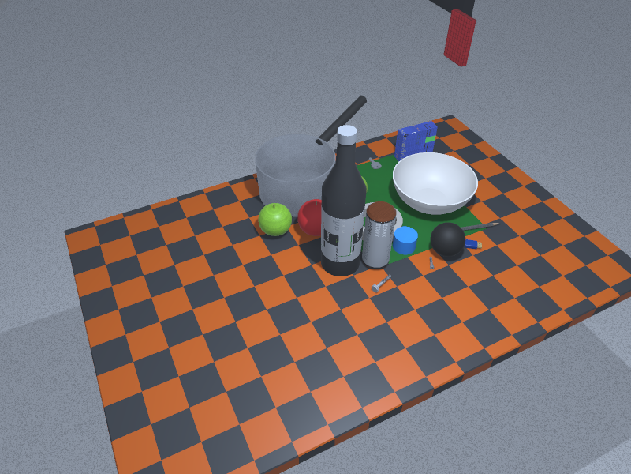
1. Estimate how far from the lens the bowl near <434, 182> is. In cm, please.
Looks like 116.0 centimetres.
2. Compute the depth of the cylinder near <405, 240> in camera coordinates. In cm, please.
99.8 centimetres.
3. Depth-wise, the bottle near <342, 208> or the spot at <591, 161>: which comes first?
The bottle near <342, 208>, by the look of it.
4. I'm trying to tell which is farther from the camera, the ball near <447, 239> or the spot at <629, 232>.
I think the spot at <629, 232>.
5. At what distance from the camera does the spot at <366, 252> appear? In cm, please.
I'd say 96.7 centimetres.
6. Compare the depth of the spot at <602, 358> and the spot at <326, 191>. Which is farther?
My answer is the spot at <602, 358>.
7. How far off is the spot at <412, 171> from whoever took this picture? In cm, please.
Its depth is about 115.6 centimetres.
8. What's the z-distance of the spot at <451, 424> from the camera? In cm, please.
The camera is 161.1 centimetres from the spot at <451, 424>.
